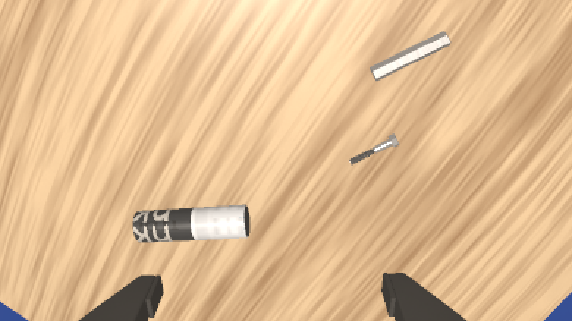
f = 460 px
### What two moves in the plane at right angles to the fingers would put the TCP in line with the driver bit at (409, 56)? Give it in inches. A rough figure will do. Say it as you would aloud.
right: two inches, up: four inches

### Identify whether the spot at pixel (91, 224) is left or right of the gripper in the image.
left

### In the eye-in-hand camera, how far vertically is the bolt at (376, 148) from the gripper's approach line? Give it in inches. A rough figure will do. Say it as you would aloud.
up: two inches

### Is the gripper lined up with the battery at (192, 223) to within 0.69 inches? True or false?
false

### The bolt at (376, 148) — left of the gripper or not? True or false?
false

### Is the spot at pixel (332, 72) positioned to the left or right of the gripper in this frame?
right

